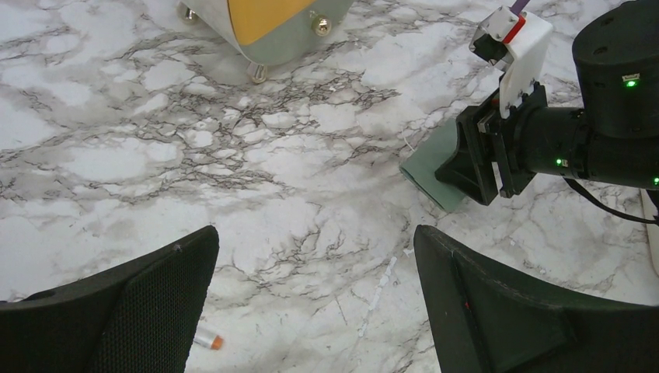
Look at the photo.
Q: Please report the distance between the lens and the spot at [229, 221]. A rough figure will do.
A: 35 cm
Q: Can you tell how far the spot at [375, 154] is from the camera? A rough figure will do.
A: 41 cm
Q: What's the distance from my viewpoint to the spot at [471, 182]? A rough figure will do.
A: 35 cm
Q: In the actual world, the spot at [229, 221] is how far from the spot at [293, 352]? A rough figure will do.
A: 15 cm
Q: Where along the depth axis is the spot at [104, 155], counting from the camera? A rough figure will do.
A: 36 cm
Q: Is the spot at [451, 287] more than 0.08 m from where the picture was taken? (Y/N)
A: Y
